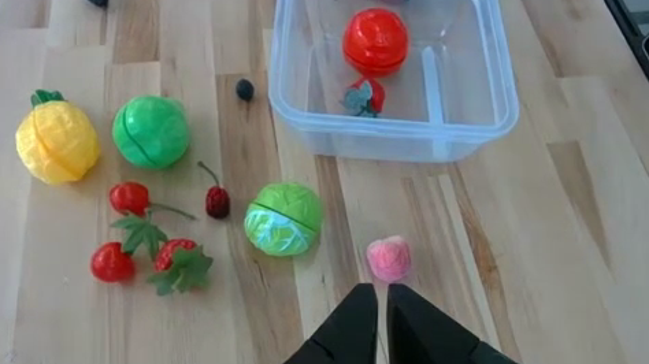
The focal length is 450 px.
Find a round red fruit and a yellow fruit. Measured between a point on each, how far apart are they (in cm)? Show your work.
Round red fruit: at (112, 266), depth ≈ 28.4 cm
Yellow fruit: at (58, 138), depth ≈ 28.9 cm
Difference in the image plane ≈ 9.2 cm
Depth difference = 28.9 - 28.4 = 0.5 cm
Straight-line distance = √(difference in the image plane² + depth difference²) = √(9.2² + 0.5²) = 9.2 cm
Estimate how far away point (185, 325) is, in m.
0.288
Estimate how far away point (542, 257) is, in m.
0.338
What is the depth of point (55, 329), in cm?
27.7
